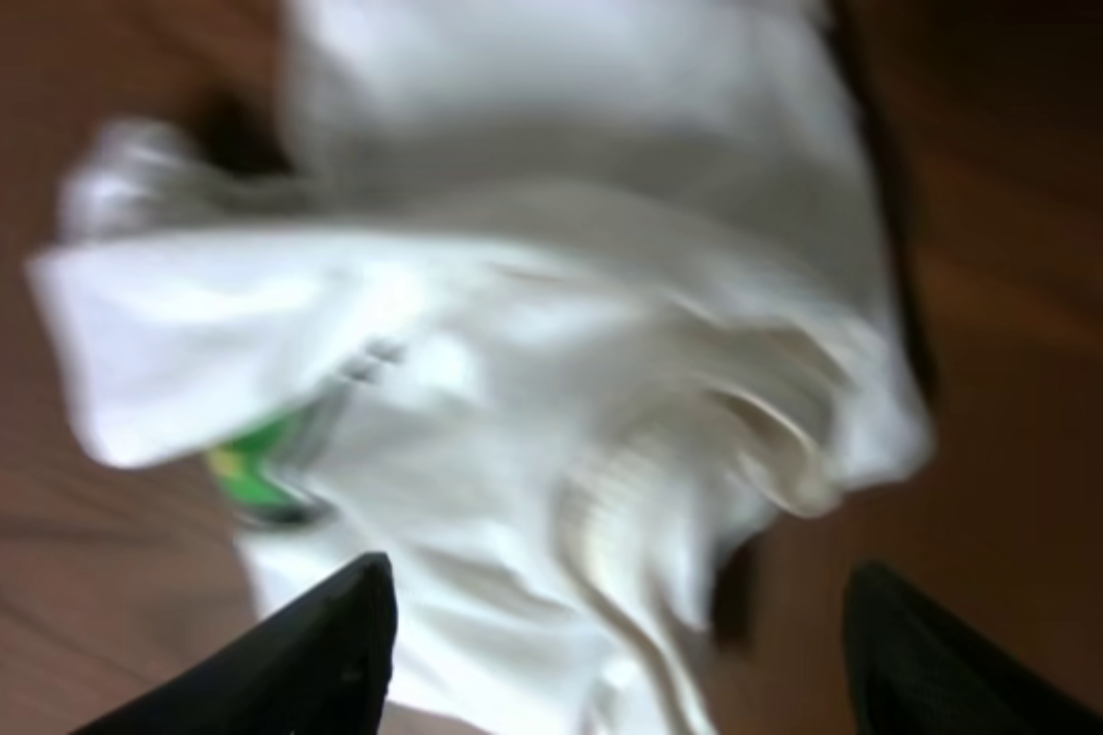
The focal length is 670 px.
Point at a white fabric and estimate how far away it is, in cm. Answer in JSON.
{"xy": [572, 217], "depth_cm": 17.8}
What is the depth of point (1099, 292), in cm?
20.6
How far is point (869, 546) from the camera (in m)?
0.237
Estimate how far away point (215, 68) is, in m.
0.208
